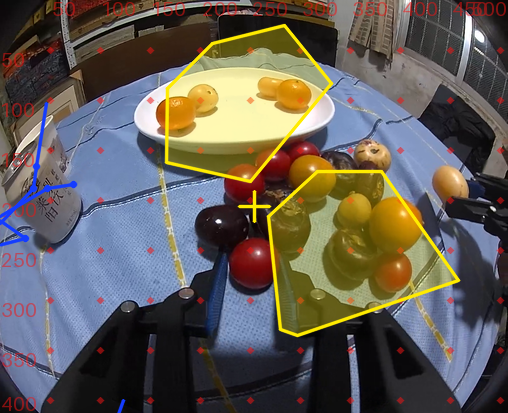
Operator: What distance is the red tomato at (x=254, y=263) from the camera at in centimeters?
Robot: about 10.1 cm
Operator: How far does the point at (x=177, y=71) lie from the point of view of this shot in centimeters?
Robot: about 38.7 cm
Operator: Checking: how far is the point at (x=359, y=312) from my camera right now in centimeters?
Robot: about 6.6 cm
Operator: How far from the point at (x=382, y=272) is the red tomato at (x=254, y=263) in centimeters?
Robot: about 8.8 cm
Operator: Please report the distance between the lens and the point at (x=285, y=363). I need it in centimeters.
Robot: about 8.9 cm
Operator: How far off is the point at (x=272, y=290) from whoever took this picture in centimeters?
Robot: about 11.6 cm
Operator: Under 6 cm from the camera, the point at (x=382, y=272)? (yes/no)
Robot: no
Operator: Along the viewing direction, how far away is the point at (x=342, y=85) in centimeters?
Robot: about 31.8 cm
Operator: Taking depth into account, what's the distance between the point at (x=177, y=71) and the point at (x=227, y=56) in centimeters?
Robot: about 78.6 cm
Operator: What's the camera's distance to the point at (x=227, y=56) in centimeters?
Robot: about 91.7 cm
